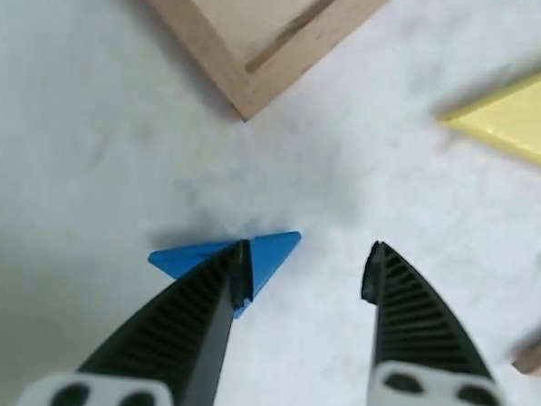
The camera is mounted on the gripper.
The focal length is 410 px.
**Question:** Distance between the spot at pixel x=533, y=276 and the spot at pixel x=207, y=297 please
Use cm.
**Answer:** 11.7

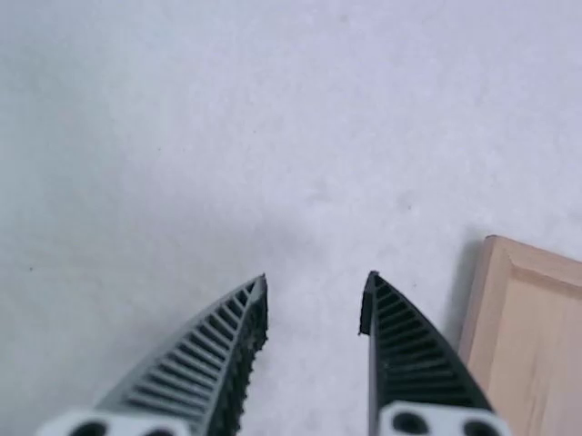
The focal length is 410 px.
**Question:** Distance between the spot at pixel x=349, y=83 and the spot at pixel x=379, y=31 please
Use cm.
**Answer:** 2.8

